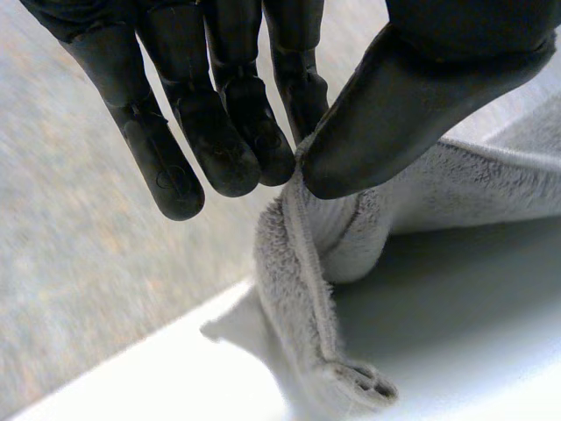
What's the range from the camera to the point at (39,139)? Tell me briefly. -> The camera is 46.1 cm from the point at (39,139).
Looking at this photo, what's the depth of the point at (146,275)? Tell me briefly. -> I'd say 50.8 cm.
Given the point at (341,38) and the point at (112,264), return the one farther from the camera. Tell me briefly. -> The point at (341,38) is further away.
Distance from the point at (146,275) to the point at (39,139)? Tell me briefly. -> Close to 23.6 cm.
